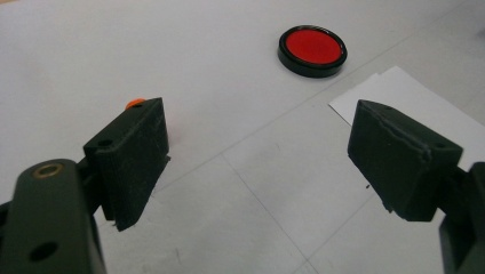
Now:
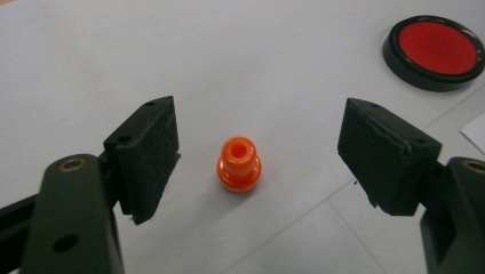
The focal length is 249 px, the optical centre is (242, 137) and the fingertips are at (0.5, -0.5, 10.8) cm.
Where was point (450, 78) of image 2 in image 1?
[323, 66]
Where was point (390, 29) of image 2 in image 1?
[280, 35]
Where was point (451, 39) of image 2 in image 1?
[322, 40]
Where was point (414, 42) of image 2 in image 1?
[297, 44]
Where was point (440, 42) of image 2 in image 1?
[315, 42]
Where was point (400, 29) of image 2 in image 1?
[287, 35]
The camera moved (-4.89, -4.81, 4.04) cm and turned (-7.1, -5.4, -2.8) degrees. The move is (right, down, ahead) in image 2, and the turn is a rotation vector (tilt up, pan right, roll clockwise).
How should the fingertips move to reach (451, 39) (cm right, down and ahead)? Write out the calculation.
In image 1: (322, 40)
Lens distortion: small
With the camera's turn undone = (322, 40) rotated by (7.1, 5.4, 2.8) degrees = (361, 3)
Disparity in x = 361 − 451 = -90 px
Pixels from centre = 361 − 242 = 119 px
Depth = (focal length × move right − pixels from centre × move ahead) ÷ disparity = (249 × (-4.89) − 119 × 4.04) ÷ (-90) = (-1217.61 − 480.76) ÷ (-90) = -1698.37 ÷ (-90) = 18.9 cm
Right of the camera = (x − centre x) × depth ÷ focal length = (451 − 242) × 18.9 ÷ 249 = 15.9 cm
Down from the camera = (y − centre y) × depth ÷ focal length = (39 − 137) × 18.9 ÷ 249 = -7.4 cm
From the fingertips = (right, down, depth) − fingertips = (15.9, -7.4, 18.9) − (0.5, -0.5, 10.8) = (15.4, -6.9, 8.1) cm
Between the fingers? no
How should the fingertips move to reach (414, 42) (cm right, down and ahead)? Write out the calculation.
In image 1: (297, 44)
Lens distortion: small
With the camera's turn undone = (297, 44) rotated by (7.1, 5.4, 2.8) degrees = (332, 7)
Disparity in x = 332 − 414 = -82 px
Pixels from centre = 332 − 242 = 90 px
Depth = (focal length × move right − pixels from centre × move ahead) ÷ disparity = (249 × (-4.89) − 90 × 4.04) ÷ (-82) = (-1217.61 − 363.6) ÷ (-82) = -1581.21 ÷ (-82) = 19.3 cm
Right of the camera ≈ 13.5 cm
Down from the camera ≈ -7.4 cm
From the fingertips = (right, down, depth) − fingertips = (13.5, -7.4, 19.3) − (0.5, -0.5, 10.8) = (13.0, -6.9, 8.5) cm
Between the fingers? no
